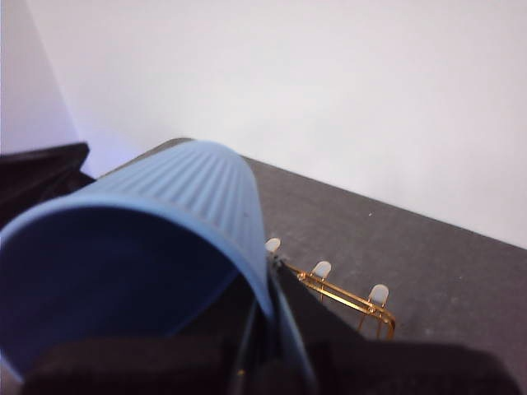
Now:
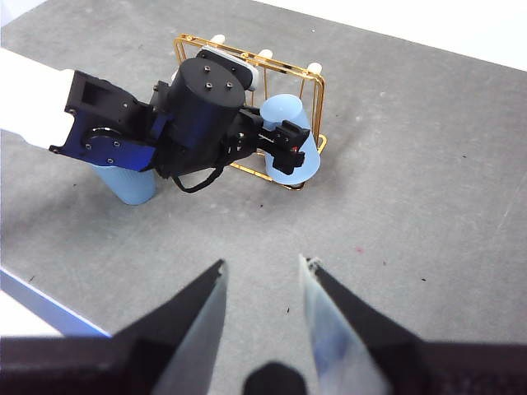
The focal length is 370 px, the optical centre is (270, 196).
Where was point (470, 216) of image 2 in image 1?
out of view
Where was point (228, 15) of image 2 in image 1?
[285, 192]
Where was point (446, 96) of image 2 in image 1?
out of view
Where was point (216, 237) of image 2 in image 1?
out of view
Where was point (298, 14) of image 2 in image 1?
[355, 195]
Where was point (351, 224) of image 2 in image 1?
out of view
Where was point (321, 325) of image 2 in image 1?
on the gripper
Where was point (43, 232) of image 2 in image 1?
out of view
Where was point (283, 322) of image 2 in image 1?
out of view
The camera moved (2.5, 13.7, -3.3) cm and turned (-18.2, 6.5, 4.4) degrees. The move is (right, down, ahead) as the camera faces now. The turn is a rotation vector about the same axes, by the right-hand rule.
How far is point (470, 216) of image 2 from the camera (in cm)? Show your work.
Same point in image 1: out of view, so can't triangulate
Estimated depth ~ 54.7 cm
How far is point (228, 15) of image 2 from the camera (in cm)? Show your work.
Same point in image 1: (285, 192)
Lens distortion: small
Without the rotation = (285, 192) rotated by (18.2, -6.5, -4.4) degrees = (237, 70)
Parallax in y = 70 - 15 = 55 px
Pixels from centre = 70 - 196 = -126 px
Depth = (focal length * move down - pixels from centre * move ahead) / parallax = (370 * 13.7 - (-126) * (-3.3)) / 55 = (5069 - 415.8) / 55 = 4653.2 / 55 = 84.6 cm
